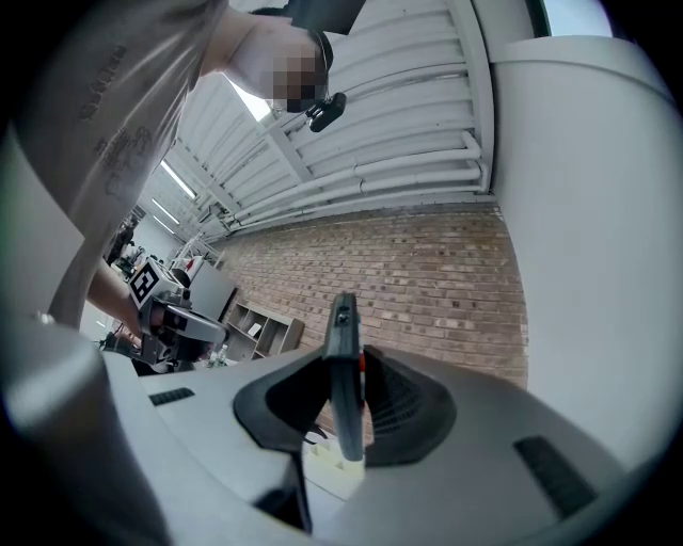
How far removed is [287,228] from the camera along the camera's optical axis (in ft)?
7.291

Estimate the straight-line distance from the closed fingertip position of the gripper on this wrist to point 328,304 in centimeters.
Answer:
111.0

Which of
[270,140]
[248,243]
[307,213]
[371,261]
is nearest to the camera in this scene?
[371,261]

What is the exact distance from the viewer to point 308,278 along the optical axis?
1.434m

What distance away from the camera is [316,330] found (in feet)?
3.623

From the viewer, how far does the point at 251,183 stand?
236.0 centimetres

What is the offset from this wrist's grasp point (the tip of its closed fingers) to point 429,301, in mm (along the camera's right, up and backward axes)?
(518, -151, -776)

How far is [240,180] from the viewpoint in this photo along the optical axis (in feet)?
7.751

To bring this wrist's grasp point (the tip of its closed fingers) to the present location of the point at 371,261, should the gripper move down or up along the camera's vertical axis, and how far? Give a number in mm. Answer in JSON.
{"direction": "up", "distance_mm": 96}

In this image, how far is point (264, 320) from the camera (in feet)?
4.331

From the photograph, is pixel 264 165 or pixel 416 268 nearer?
pixel 416 268

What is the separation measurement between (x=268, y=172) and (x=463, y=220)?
99.16 inches

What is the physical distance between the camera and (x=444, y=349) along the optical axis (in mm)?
706

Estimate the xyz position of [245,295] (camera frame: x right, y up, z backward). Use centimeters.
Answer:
(-119.2, -34.8, -175.5)

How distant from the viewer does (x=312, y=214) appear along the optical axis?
6.840 feet

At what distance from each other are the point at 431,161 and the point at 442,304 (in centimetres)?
101.5

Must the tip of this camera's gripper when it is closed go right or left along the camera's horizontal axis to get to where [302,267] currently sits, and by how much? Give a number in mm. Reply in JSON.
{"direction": "left", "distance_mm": 409}

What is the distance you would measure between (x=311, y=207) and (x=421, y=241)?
1347 mm

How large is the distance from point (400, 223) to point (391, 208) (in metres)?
0.270

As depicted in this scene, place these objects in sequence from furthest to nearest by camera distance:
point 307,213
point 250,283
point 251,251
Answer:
point 251,251
point 307,213
point 250,283

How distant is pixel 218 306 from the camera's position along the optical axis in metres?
1.634

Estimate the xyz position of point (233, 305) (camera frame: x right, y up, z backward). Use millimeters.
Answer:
(-1406, -486, -1769)

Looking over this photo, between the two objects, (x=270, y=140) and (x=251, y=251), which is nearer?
(x=270, y=140)

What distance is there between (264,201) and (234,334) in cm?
173.9

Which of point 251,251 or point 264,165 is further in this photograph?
point 251,251

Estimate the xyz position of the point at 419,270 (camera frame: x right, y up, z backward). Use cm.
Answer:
(51.2, -2.0, -102.3)

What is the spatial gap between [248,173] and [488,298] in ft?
10.754
